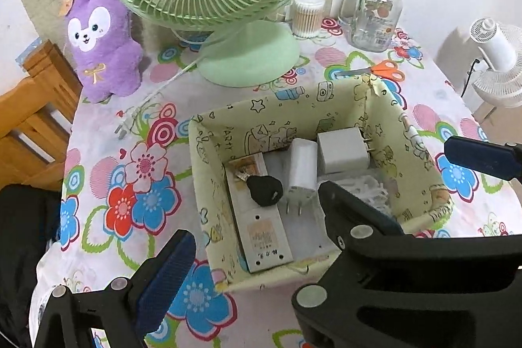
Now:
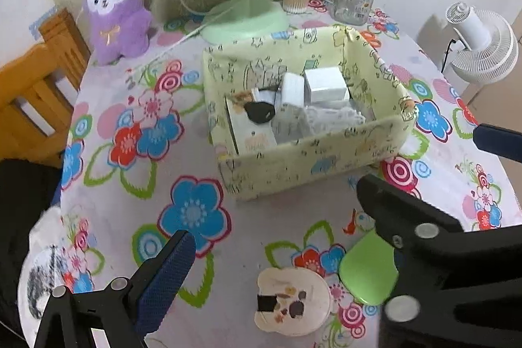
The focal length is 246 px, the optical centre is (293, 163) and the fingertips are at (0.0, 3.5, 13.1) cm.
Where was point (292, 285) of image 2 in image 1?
out of view
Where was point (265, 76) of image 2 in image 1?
[270, 141]
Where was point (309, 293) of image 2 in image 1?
out of view
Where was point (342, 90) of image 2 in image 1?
[362, 160]
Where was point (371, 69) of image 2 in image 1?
[400, 137]
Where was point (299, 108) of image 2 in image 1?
[310, 189]
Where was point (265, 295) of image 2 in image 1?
out of view
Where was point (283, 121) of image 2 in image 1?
[292, 199]
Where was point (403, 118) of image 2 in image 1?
[435, 216]
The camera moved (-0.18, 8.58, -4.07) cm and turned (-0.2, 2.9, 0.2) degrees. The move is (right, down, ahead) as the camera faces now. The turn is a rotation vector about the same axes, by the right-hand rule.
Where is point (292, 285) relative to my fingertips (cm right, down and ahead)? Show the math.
Match in image 1: out of view, so can't triangulate
Depth by eye ≈ 22.1 cm
Right of the camera ≈ 0.0 cm
Down from the camera ≈ 12.1 cm
From the fingertips = (right, down, depth) − fingertips = (0.0, 12.1, 22.1) − (0.0, 3.5, 13.1) = (0.0, 8.6, 9.0) cm
Between the fingers? no
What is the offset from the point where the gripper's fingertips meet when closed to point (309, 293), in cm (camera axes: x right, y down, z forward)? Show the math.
Match in image 1: out of view, so can't triangulate
Depth by eye ≈ 21.9 cm
Right of the camera ≈ 1.6 cm
Down from the camera ≈ 12.9 cm
From the fingertips = (right, down, depth) − fingertips = (1.6, 12.9, 21.9) − (0.0, 3.5, 13.1) = (1.6, 9.4, 8.8) cm
Between the fingers? no
